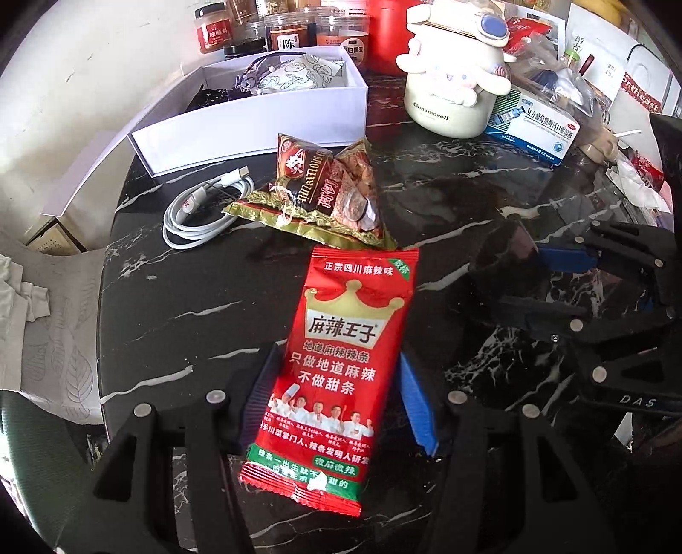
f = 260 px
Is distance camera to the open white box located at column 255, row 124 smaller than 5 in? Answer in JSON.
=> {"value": false}
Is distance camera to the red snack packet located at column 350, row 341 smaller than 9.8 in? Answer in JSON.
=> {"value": true}
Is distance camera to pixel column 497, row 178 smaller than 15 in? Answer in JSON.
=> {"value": true}
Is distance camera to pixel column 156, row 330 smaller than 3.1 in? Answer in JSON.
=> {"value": false}
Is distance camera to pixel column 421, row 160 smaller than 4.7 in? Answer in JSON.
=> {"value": false}
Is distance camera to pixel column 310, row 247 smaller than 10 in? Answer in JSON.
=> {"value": true}
